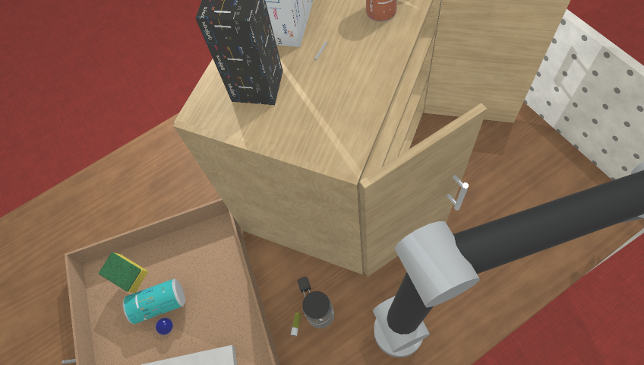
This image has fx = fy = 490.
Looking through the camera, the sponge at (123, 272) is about 1.097 meters away.
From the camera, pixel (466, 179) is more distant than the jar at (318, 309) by 0.215 meters.
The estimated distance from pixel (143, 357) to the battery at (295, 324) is 0.349 meters.
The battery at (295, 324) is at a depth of 1.089 meters.
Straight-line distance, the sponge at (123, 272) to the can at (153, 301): 0.095 meters.
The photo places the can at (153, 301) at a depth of 1.088 meters.
